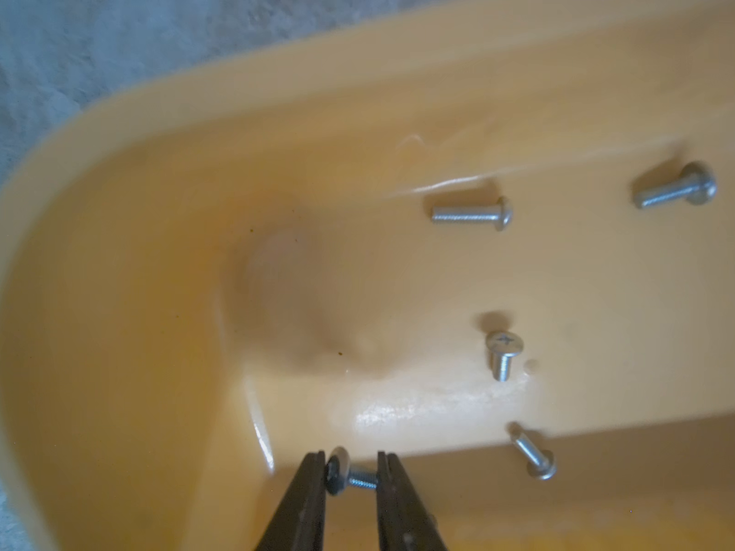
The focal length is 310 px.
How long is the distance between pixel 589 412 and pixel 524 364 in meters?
0.031

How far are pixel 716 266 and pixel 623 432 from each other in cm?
6.0

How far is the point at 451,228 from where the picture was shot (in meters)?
0.094

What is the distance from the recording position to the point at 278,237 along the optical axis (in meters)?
0.097

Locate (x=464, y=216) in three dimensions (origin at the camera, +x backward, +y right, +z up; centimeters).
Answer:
(-9.3, 2.9, 1.6)

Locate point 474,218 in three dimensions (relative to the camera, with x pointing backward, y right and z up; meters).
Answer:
(-0.093, 0.031, 0.016)

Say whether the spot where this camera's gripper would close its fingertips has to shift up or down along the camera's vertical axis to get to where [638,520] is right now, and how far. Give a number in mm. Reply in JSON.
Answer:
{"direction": "down", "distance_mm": 38}

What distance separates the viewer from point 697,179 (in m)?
0.091

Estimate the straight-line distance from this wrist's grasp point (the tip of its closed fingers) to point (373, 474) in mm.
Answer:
33

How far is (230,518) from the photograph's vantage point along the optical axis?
98 millimetres

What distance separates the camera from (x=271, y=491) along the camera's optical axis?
0.392 feet

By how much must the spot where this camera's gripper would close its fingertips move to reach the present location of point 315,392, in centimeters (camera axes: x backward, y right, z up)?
(-1.9, -1.6, 1.3)

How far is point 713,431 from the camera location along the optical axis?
0.113 meters

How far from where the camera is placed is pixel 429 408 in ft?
0.369

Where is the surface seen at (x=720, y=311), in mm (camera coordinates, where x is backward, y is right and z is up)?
(-102, 113, -11)

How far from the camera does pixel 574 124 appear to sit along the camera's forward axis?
86mm

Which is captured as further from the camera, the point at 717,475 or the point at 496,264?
the point at 717,475

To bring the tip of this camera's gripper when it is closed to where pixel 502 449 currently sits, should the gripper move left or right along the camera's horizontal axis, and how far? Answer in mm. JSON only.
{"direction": "right", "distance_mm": 54}

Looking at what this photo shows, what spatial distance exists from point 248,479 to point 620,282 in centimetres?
14.1

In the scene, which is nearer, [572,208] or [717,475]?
[572,208]

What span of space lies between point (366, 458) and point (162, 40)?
0.147 metres

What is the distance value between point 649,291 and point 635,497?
8.2cm

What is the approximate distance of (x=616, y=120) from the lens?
86 millimetres

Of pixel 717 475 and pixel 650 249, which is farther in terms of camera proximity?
pixel 717 475

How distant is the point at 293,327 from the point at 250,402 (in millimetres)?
35
